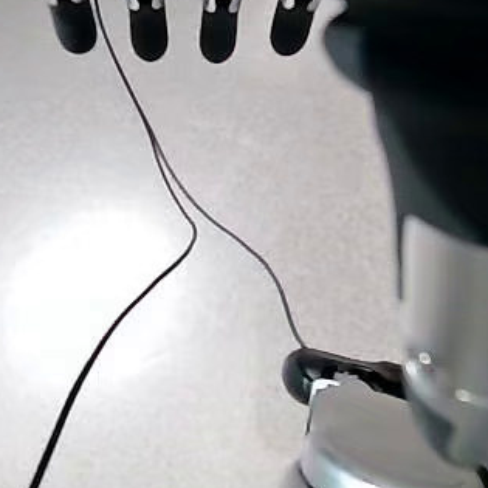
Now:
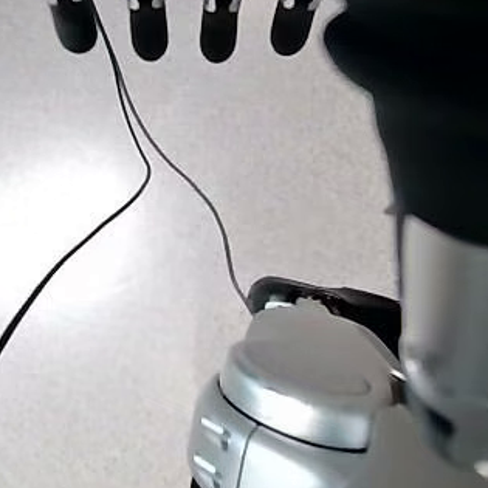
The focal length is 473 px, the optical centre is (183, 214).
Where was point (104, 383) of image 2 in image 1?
[140, 463]
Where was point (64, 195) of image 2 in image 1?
[98, 266]
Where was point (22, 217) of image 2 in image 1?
[58, 289]
